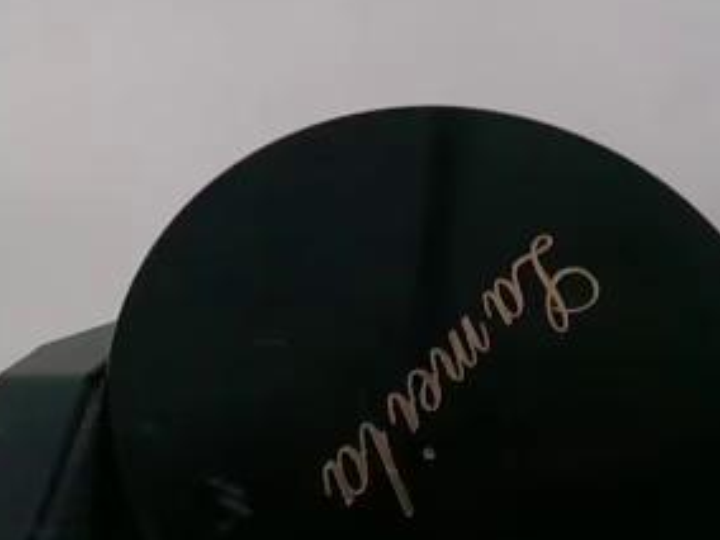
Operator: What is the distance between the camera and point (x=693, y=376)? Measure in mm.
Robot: 74
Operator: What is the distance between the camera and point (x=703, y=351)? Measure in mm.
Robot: 75
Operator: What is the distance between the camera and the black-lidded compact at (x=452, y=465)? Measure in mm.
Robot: 70
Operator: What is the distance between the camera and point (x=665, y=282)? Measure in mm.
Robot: 77
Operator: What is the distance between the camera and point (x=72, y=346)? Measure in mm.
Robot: 84
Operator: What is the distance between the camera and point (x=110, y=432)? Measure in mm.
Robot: 73
